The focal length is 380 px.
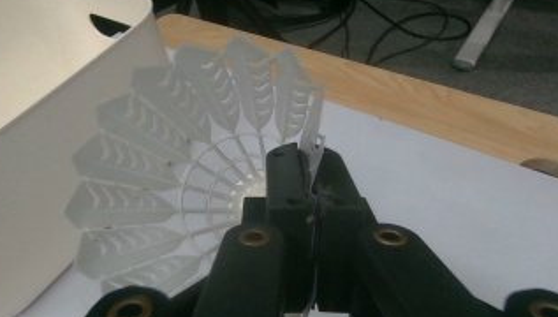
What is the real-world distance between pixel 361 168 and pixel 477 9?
152.3 cm

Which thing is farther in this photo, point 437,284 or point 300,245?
point 300,245

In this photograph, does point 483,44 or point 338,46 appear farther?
point 338,46

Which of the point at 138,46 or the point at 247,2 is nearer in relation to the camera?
the point at 138,46

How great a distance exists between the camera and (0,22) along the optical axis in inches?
13.56

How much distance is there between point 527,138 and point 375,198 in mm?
175

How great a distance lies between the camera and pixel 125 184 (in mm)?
152

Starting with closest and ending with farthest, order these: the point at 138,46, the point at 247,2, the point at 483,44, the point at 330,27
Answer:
the point at 138,46 → the point at 483,44 → the point at 247,2 → the point at 330,27

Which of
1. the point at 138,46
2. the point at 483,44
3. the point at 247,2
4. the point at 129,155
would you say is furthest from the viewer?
the point at 247,2

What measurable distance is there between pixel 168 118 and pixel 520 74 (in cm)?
144.7

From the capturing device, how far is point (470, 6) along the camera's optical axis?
1568 mm

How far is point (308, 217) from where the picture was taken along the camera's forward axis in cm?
8.1

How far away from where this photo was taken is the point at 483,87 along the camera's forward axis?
1.284m

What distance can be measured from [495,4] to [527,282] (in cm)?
150.1

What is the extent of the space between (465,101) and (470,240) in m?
0.181

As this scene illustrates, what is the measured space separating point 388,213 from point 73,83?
0.835 feet

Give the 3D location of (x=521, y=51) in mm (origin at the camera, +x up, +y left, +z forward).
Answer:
(374, -849, 1371)

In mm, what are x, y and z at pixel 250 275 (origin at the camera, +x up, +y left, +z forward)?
(-19, 5, 62)

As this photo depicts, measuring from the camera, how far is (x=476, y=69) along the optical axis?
4.404 feet

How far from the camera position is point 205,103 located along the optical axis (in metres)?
0.165

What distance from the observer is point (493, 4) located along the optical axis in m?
1.467

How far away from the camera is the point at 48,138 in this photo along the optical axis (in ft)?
0.789

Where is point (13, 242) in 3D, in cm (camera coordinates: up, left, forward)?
(-5.7, 18.1, 25.1)
